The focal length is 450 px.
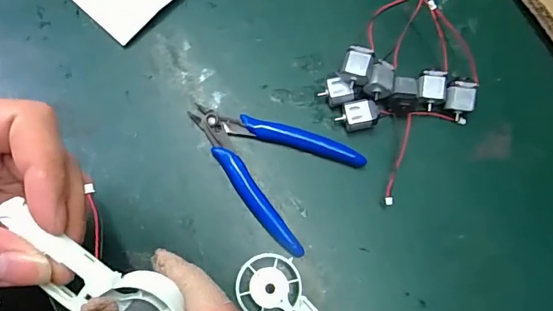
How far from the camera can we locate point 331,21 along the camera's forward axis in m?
0.34

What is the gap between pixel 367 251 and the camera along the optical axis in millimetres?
294

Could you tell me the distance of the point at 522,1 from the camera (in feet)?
1.11

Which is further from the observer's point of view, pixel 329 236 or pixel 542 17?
pixel 542 17

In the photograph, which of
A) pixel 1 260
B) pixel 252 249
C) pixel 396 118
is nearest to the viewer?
pixel 1 260

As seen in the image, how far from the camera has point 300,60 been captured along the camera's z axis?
32.8 cm

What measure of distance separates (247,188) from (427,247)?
126mm

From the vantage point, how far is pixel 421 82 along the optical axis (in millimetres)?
309

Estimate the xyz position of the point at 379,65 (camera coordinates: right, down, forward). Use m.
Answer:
(0.070, -0.061, 0.304)

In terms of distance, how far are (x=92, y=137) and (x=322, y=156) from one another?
0.16m

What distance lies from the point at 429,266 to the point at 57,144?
0.766 feet

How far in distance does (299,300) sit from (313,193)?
0.07 meters

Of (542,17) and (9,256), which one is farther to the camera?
(542,17)

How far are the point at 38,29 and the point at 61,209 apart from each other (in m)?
0.20

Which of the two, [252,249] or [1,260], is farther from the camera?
[252,249]

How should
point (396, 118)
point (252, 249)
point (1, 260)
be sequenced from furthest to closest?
point (396, 118)
point (252, 249)
point (1, 260)

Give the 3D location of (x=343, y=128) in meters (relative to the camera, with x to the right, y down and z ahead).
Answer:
(0.047, -0.019, 0.314)

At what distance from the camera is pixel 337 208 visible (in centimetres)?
30.3

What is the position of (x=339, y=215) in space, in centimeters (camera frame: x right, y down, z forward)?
(4.3, 4.0, 30.1)

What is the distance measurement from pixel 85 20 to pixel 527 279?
35.4 cm

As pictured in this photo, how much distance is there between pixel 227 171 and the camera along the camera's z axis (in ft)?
0.97

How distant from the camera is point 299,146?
305 millimetres

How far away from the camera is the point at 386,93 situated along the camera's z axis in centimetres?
30.4
